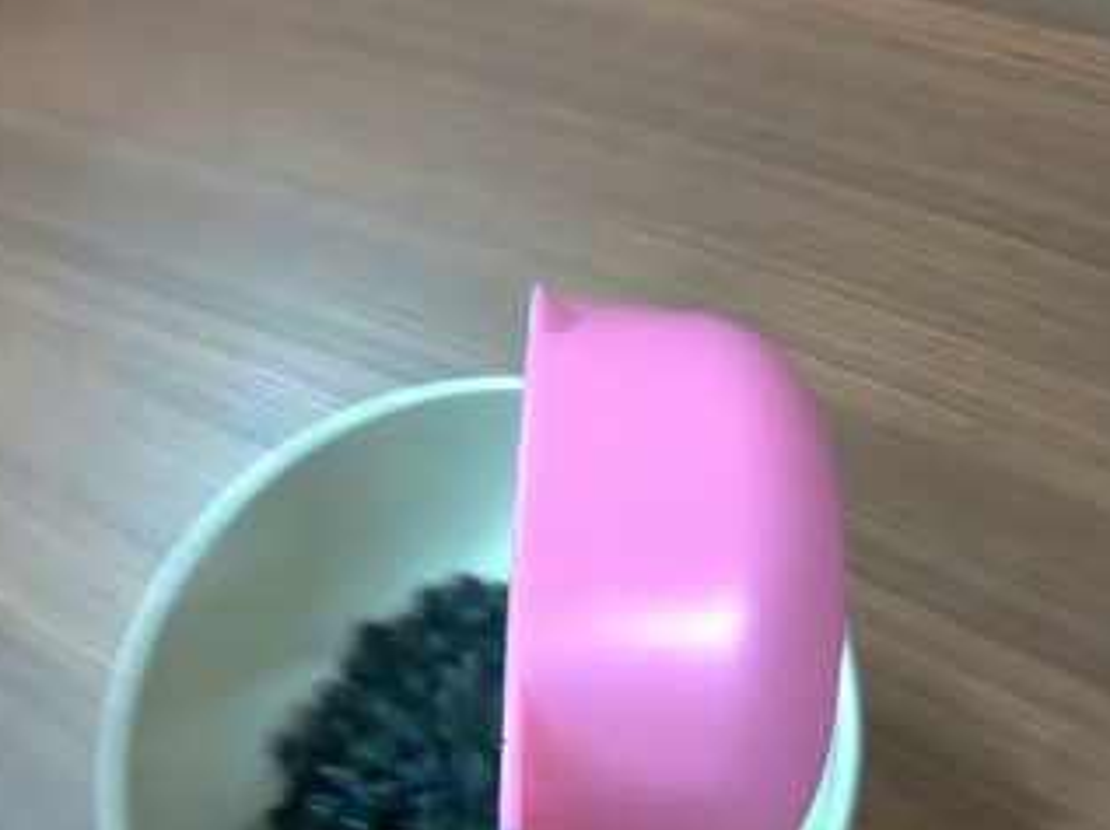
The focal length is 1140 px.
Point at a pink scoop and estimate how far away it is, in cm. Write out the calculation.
Pixel: (681, 565)
Edge pixels: (513, 592), (841, 614)
Apparent span = sqrt((841 - 513)^2 + (614 - 592)^2) = 329 px
Physical span ≈ 3.5 cm
Depth = focal length * physical span / apparent span = 1140 * 3.5 / 329 = 12.1 cm
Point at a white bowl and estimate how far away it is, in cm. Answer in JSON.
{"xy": [369, 513], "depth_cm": 30.7}
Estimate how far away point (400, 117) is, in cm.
47.1
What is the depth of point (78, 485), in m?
0.427
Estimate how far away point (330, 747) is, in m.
0.303
